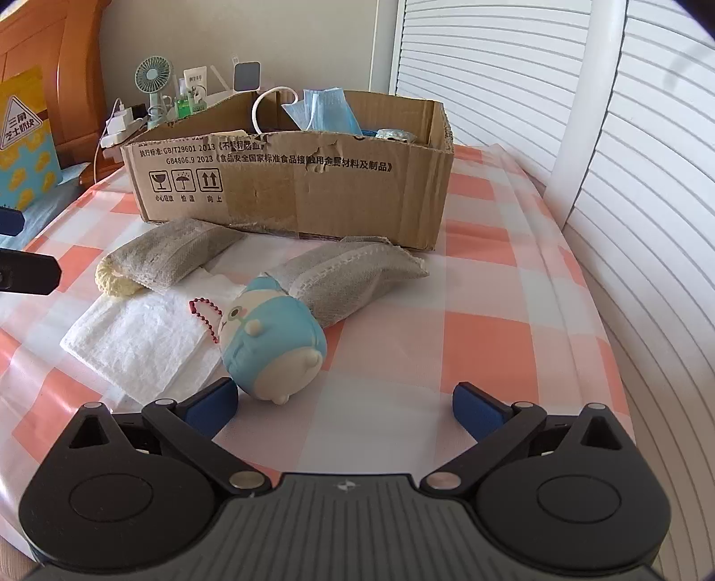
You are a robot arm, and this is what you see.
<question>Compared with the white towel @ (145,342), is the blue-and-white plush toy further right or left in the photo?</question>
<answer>Right.</answer>
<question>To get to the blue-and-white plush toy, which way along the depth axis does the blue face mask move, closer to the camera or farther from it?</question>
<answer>Closer.</answer>
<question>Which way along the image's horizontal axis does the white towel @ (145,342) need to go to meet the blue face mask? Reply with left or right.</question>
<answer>Right.</answer>
